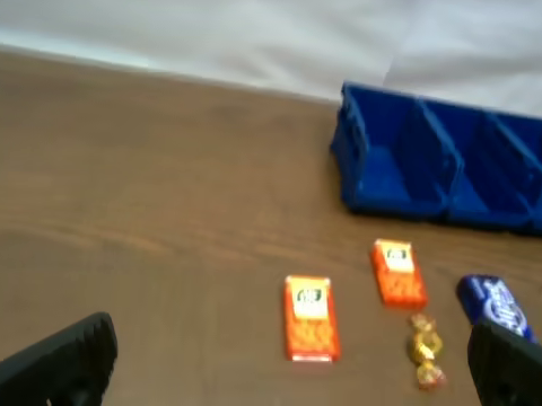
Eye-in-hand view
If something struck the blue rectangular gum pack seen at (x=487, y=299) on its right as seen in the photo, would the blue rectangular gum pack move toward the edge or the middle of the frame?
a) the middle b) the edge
a
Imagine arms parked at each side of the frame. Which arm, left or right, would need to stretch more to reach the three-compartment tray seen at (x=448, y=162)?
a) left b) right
a
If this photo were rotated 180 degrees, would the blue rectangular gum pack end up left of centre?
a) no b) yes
b
